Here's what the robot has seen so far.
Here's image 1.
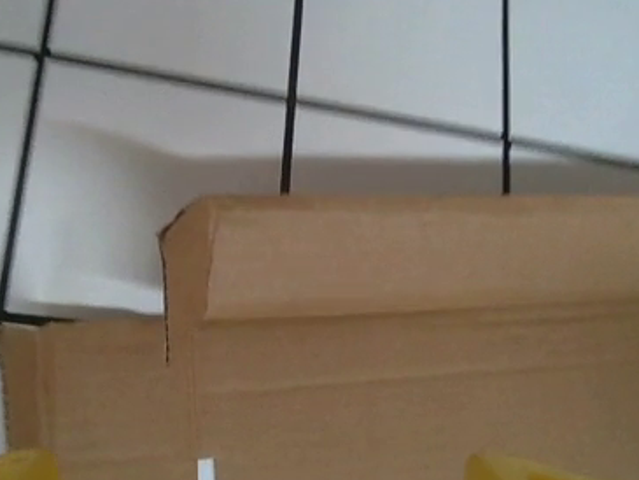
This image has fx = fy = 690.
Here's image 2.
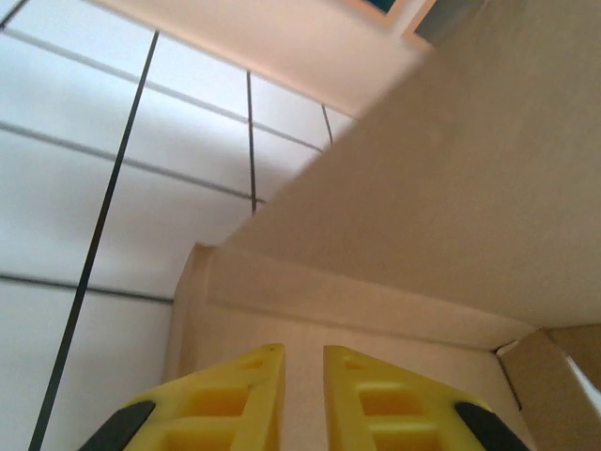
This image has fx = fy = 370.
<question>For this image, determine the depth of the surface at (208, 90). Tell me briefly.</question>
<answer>35.6 cm.</answer>
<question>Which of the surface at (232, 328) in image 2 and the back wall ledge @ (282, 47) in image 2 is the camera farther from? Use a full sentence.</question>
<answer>The back wall ledge @ (282, 47) in image 2 is the more distant one.</answer>
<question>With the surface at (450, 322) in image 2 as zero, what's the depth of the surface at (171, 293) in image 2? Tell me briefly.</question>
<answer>Looks like -4.5 cm.</answer>
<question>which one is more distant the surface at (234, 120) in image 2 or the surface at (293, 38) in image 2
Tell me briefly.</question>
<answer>The surface at (293, 38) in image 2, by depth.</answer>
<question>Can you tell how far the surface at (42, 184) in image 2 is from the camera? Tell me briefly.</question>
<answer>I'd say 21.2 cm.</answer>
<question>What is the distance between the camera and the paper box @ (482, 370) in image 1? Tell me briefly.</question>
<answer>Close to 28.8 cm.</answer>
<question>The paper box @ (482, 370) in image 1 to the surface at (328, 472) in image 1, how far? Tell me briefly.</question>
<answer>Roughly 7.6 cm in a straight line.</answer>
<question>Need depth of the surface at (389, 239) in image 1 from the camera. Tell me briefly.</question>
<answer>It's roughly 25.9 cm from the lens.</answer>
